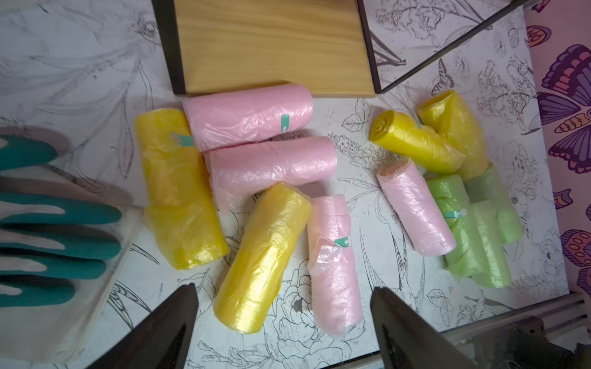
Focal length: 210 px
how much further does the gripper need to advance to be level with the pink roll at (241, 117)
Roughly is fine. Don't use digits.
sixteen centimetres
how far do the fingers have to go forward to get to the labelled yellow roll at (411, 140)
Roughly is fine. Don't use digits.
twenty-three centimetres
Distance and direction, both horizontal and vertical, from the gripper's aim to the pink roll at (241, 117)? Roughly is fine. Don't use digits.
five centimetres left and five centimetres up
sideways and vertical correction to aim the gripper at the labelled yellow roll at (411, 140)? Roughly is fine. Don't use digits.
eighteen centimetres right and zero centimetres up
